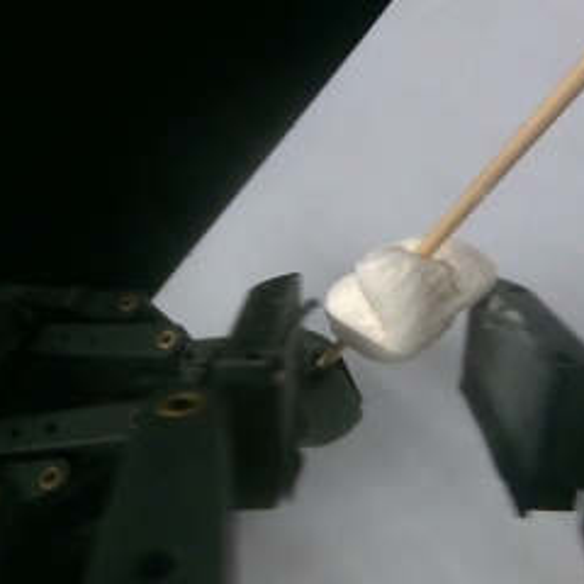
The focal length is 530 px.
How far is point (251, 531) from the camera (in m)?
0.243
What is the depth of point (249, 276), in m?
0.350
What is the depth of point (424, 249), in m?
0.090
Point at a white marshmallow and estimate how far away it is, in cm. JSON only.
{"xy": [395, 300], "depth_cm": 8.6}
